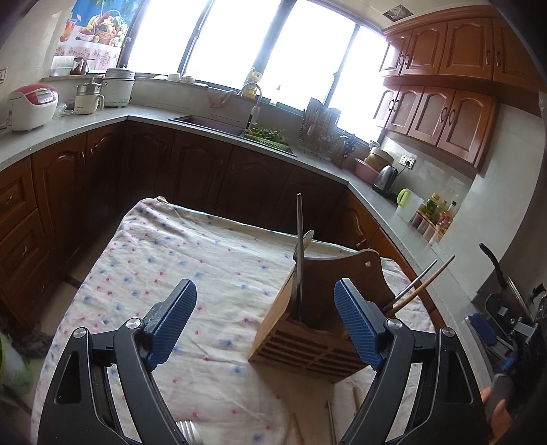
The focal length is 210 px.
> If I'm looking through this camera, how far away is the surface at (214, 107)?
around 55.9 in
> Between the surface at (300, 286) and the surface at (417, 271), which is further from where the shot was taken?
the surface at (417, 271)
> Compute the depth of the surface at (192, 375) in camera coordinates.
around 7.6 in
